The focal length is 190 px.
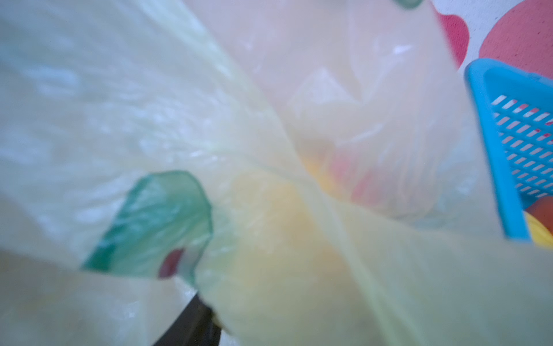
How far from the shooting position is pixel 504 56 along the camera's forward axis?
0.29 metres

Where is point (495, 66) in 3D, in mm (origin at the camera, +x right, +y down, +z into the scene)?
(192, -83, 170)

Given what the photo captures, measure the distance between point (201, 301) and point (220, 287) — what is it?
0.05 m

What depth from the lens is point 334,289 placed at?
15.0 cm

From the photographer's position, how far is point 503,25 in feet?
0.91

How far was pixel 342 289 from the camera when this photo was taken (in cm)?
9.0

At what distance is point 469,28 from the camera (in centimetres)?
29.7

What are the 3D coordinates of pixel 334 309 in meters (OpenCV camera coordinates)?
(0.042, 0.096, 0.140)

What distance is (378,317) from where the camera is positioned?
0.209ft

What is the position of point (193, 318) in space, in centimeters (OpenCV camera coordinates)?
(-2.8, 4.7, 6.4)

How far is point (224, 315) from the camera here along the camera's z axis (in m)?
0.10

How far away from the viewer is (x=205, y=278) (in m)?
0.15

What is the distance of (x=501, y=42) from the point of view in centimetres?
28.5
